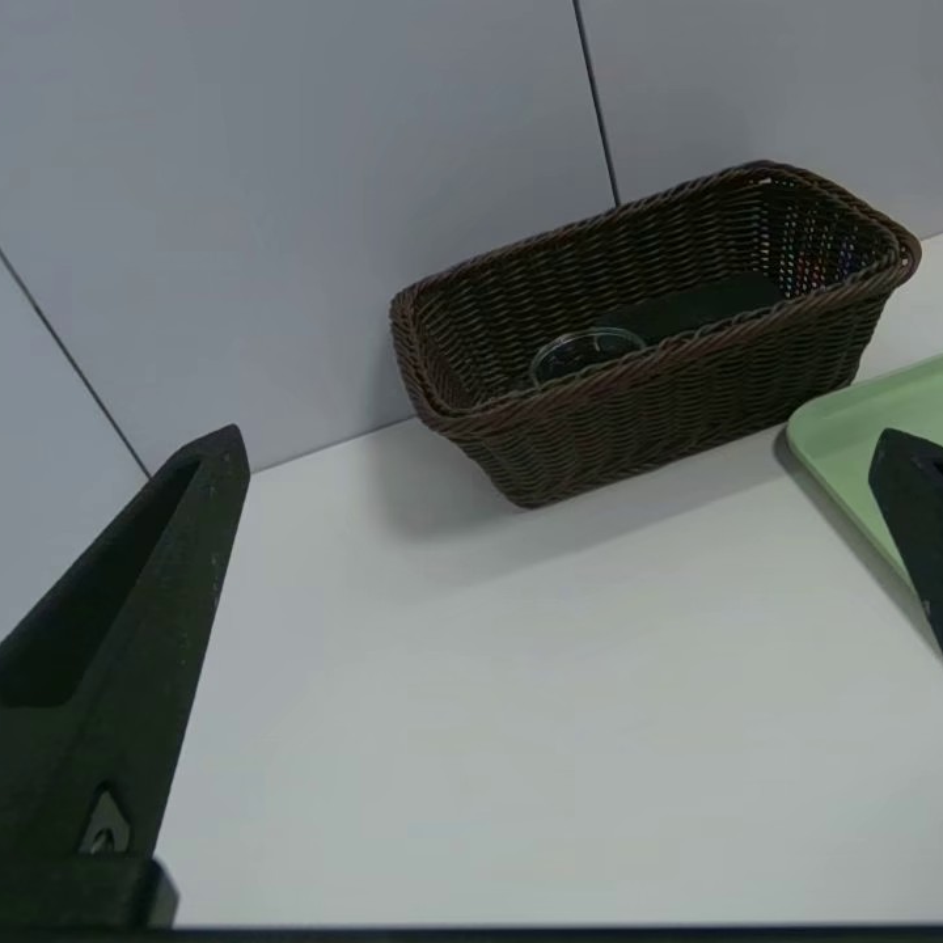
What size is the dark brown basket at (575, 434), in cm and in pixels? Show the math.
True size ≈ 28.8 cm
Edge pixels: (418, 414), (916, 239)
Size in the image = √((916 − 418)² + (414 − 239)²) = 528 px
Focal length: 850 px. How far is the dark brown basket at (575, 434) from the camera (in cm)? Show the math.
Distance from the camera = focal length × true size / size in the image = 850 × 28.8 / 528 = 46.4 cm
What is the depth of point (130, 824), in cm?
8.2
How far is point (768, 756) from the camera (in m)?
0.357
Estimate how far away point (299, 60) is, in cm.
51.1
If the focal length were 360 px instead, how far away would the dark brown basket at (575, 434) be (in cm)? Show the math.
Distance from the camera = focal length × true size / size in the image = 360 × 28.8 / 528 = 19.6 cm
